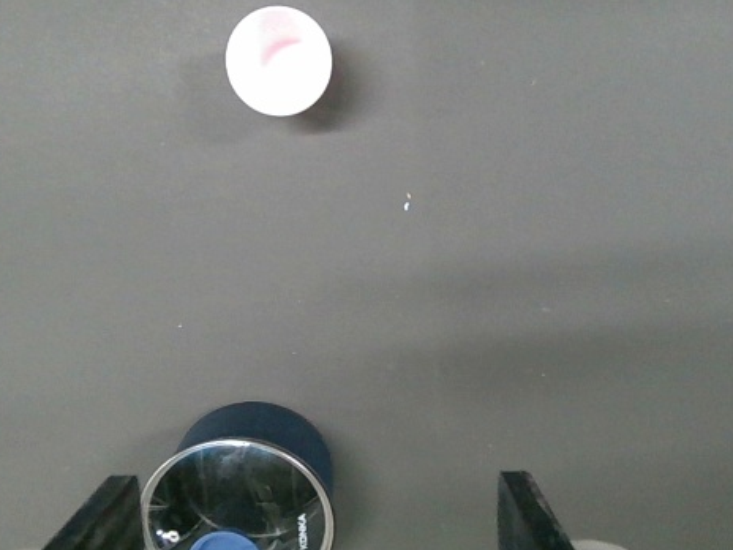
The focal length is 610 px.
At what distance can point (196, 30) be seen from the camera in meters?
0.512

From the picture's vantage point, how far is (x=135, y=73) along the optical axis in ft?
1.704

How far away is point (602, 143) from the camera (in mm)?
537

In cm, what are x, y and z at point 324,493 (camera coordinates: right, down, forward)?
(-3.7, 19.1, 53.1)

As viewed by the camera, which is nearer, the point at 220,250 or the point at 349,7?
the point at 349,7

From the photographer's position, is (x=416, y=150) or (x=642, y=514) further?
(x=642, y=514)

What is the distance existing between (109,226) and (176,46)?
0.554 ft

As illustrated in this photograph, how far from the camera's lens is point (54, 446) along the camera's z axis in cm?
60.0

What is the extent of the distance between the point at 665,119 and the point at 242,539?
50.4 cm

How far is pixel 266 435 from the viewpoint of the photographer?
21.27 inches

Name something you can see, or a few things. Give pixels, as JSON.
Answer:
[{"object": "glass lid", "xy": [237, 522]}]

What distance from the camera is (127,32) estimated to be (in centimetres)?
51.2

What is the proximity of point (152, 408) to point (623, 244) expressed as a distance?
47.1 centimetres

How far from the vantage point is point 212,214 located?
548mm

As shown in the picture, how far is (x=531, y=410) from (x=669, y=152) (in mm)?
267

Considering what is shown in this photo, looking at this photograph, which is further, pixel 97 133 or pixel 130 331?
pixel 130 331

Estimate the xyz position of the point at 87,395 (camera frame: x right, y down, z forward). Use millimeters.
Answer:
(-271, 117, 588)

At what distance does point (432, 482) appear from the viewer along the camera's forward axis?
0.613m
